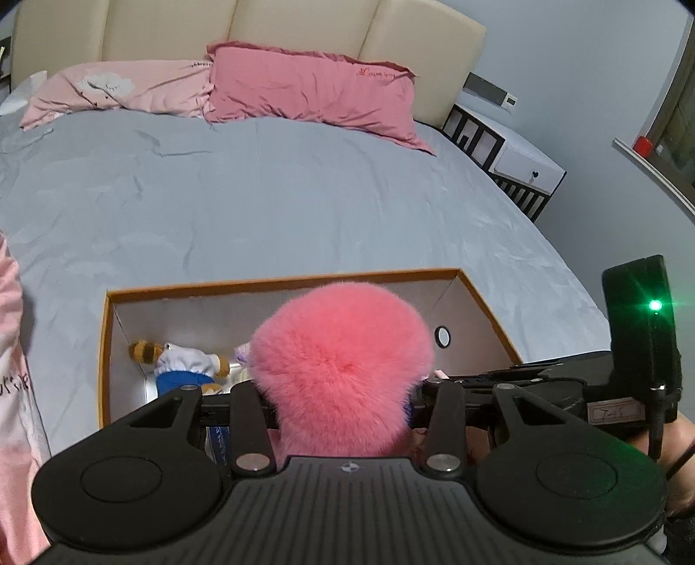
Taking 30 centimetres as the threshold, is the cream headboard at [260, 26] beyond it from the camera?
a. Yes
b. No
a. Yes
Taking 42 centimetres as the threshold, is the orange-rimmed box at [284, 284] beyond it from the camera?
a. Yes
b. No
b. No
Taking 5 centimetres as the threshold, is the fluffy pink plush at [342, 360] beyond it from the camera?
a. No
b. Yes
b. Yes
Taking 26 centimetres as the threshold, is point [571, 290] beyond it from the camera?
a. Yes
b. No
a. Yes
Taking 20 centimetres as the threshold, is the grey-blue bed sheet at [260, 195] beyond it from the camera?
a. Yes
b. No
a. Yes
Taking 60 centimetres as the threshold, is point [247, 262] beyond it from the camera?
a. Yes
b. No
b. No
